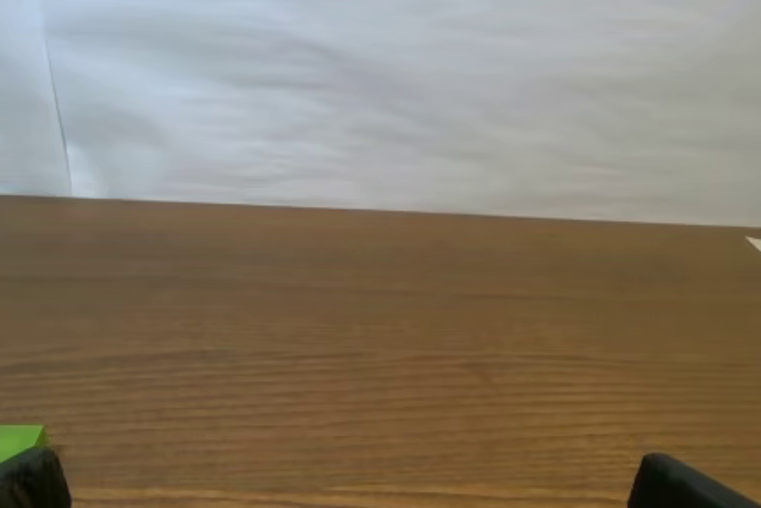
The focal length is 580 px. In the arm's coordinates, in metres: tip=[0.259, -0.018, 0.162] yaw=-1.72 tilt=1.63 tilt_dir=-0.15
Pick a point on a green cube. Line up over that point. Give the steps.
Green cube: pixel (9, 440)
Going straight down, the gripper lands: below the picture
Error right in the picture ≈ -0.171 m
Error up in the picture ≈ 0.132 m
Picture right, in the arm's axes = (cos(yaw), sin(yaw)) = (cos(-1.72), sin(-1.72)) = (-0.149, -0.989)
Picture up, in the arm's axes = (-sin(yaw), cos(yaw)) = (0.989, -0.149)
Move = error right * picture right + error up * picture up = -0.171 * (-0.149, -0.989) + 0.132 * (0.989, -0.149) = (0.156, 0.149) m
Target = tip + move = (0.259, -0.018) + (0.156, 0.149) = (0.415, 0.131) m
Length of the move = sqrt(0.156^2 + 0.149^2) = 0.216 m
Lined up before moving (within 0.02 m)? 0.216 >= 0.02, so no
